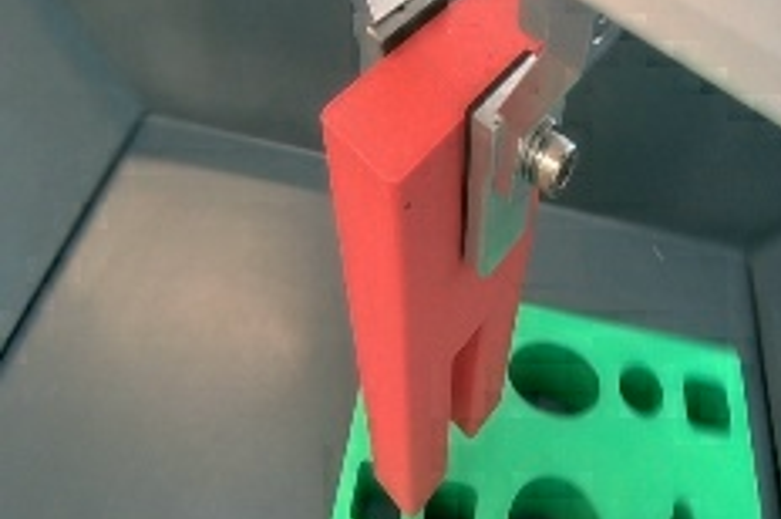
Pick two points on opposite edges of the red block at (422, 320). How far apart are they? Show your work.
True size ≈ 15.2 cm
Edge pixels: (416, 510), (432, 22)
Size in pixels = √((432 - 416)² + (510 - 22)²) = 488 px
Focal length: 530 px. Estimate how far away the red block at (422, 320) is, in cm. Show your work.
Distance = focal length · true size / size in pixels = 530 · 15.2 / 488 = 16.5 cm
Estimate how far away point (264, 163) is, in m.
0.46
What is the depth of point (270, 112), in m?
0.45
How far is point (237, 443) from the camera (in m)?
0.35
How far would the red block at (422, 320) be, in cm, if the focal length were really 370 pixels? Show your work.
Distance = focal length · true size / size in pixels = 370 · 15.2 / 488 = 11.5 cm
